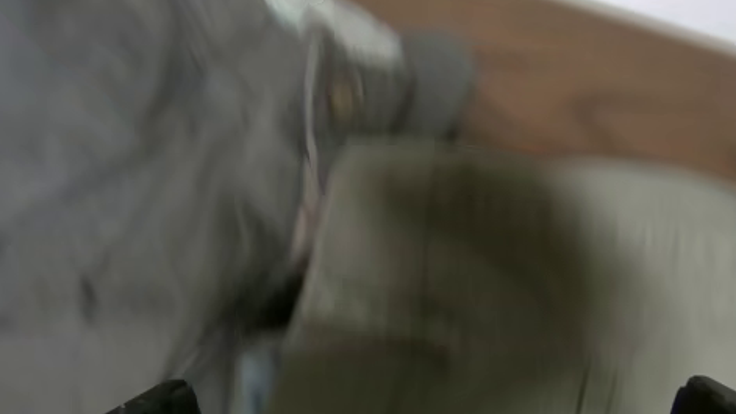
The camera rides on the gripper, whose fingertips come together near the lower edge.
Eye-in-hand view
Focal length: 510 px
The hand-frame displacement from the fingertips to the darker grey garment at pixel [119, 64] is 13.9 cm to the left, 3.9 cm up and 15.8 cm forward.
